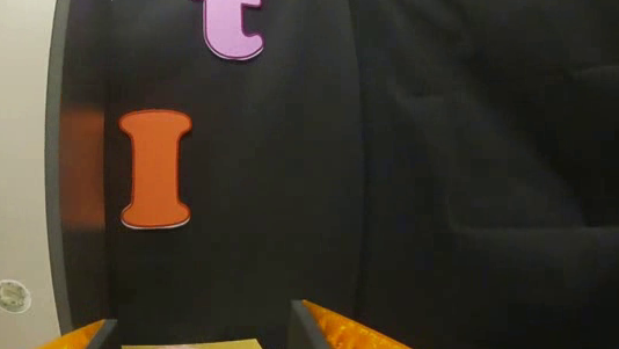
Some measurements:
(1) Is point [150, 166] out past 110 cm from the camera? Write 1 for yes and 0 for no.
Solution: 0
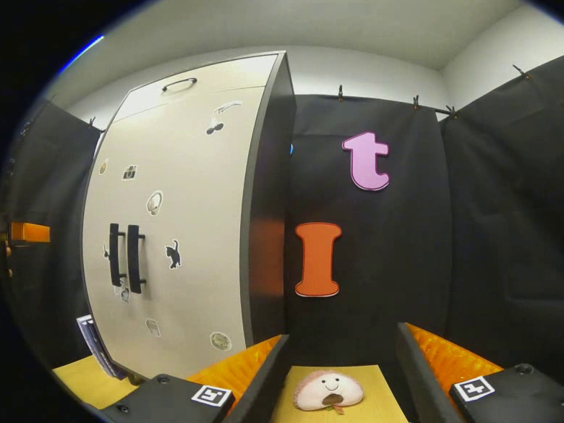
(2) Is point [309, 160] out past 50 cm from the camera? Write 1 for yes and 0 for no.
Solution: 1
